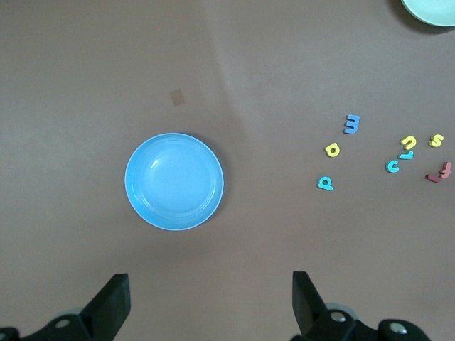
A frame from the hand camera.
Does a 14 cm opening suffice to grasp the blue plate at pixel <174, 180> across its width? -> No
